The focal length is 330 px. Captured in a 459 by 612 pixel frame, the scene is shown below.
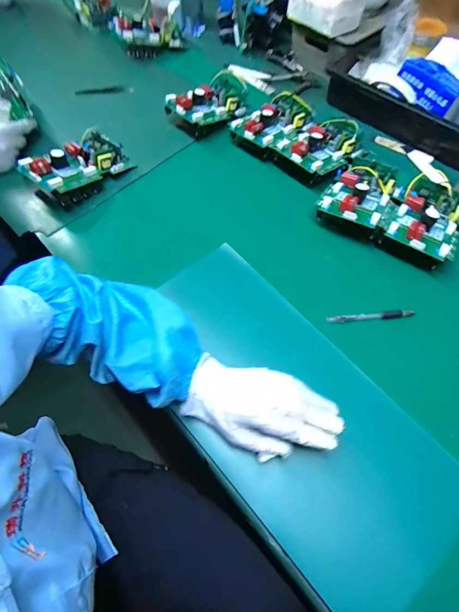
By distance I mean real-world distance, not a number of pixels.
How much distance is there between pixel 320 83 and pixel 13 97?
26.51 inches

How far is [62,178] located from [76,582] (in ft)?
1.82

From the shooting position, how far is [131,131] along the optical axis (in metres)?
0.91

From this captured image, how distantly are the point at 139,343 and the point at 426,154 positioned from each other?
0.67 metres

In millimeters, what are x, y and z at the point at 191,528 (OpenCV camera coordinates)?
(-53, 309, 458)

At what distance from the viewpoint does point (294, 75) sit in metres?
0.80

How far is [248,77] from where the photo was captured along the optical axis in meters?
0.79

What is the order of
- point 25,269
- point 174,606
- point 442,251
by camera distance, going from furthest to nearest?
point 442,251, point 174,606, point 25,269

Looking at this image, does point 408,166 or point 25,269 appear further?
point 408,166

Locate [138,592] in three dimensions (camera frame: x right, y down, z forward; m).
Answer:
(-0.114, 0.358, 0.413)

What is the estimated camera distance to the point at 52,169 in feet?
1.86

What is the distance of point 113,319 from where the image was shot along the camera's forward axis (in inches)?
15.05

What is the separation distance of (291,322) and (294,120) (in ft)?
1.38

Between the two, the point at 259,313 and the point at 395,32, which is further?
the point at 395,32

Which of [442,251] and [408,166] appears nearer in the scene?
[442,251]

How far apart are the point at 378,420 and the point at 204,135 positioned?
0.62 metres

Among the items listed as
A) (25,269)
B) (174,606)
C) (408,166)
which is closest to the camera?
(25,269)

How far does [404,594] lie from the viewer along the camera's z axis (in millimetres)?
350

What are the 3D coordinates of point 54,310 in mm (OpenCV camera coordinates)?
(-184, 5, 348)

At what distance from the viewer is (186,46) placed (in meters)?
0.89

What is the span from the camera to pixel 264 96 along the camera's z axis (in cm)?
76.5

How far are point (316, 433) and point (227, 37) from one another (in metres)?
1.03

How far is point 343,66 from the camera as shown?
73.3cm
